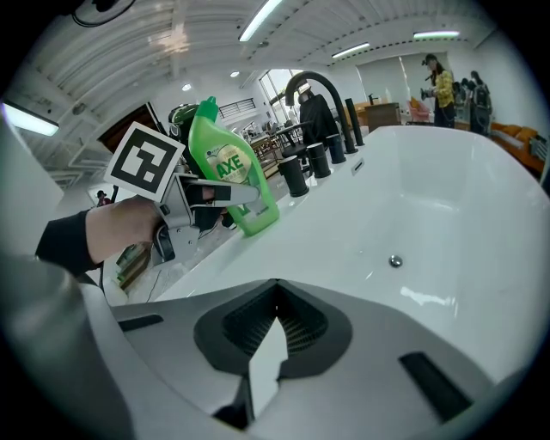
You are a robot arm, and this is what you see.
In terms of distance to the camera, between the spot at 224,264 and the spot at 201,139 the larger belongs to the spot at 224,264.
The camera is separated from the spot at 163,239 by 119 mm.
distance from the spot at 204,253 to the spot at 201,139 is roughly 1468 mm
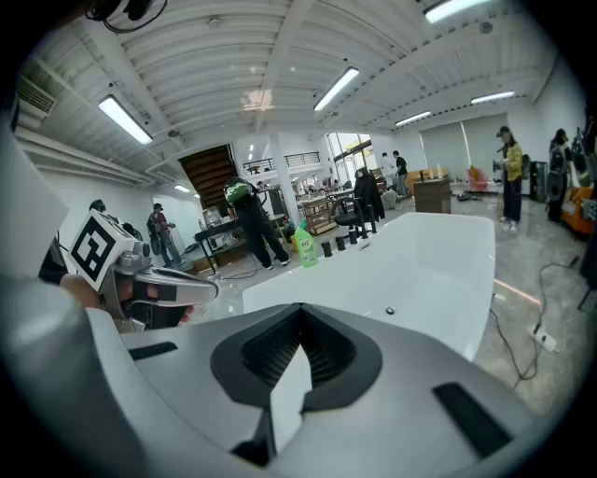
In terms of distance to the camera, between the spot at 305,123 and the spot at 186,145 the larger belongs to the spot at 305,123.
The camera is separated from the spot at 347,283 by 758 mm.
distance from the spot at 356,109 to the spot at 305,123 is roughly 1405 mm
